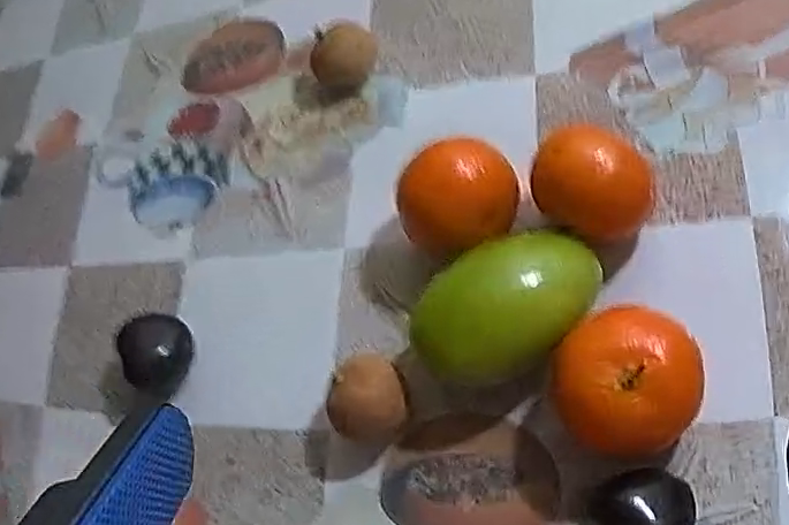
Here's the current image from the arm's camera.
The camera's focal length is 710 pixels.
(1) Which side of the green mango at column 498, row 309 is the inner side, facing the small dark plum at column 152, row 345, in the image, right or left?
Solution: left
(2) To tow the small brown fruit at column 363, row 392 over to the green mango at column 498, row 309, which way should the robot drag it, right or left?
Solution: right
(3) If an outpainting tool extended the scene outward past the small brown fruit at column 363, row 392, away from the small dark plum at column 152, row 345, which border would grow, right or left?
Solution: right
